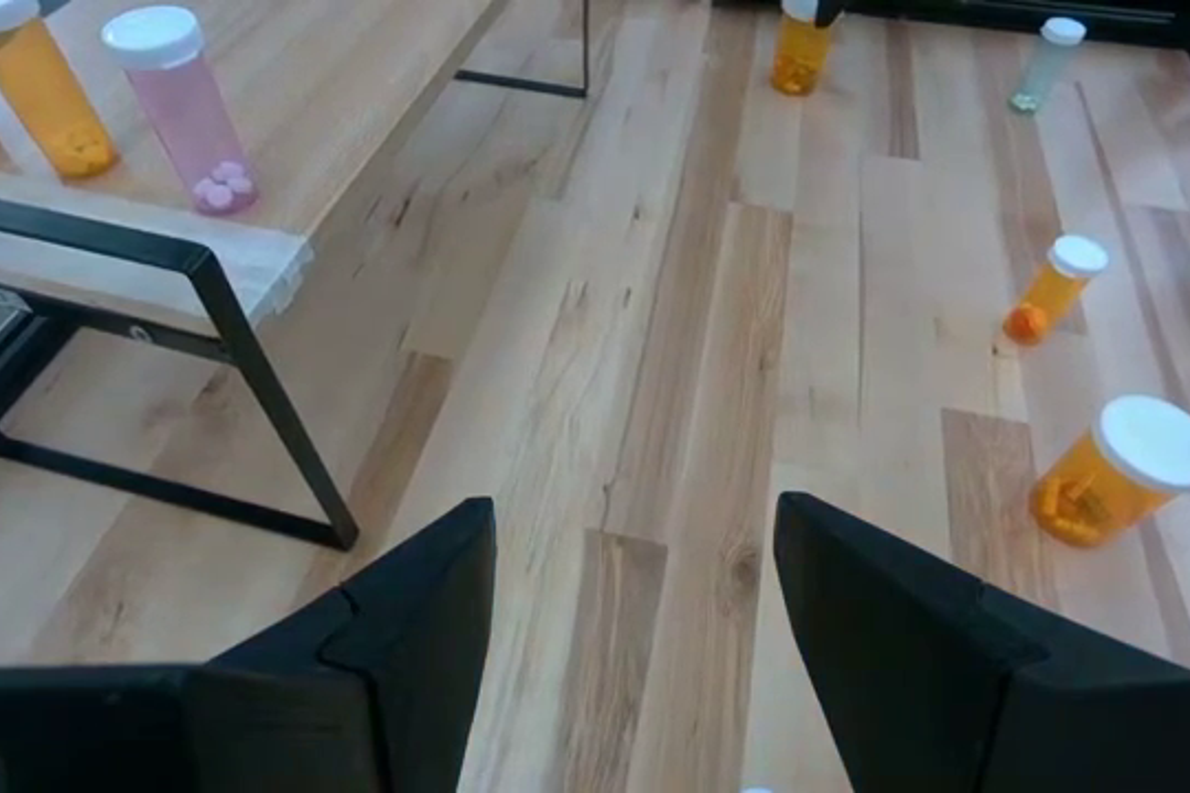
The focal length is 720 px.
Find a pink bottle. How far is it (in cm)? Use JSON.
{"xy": [153, 36], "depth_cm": 20.7}
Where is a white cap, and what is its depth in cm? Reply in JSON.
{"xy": [1158, 443], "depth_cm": 29.6}
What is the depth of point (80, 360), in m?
0.402
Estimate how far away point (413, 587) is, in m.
0.074
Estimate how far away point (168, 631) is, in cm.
31.2
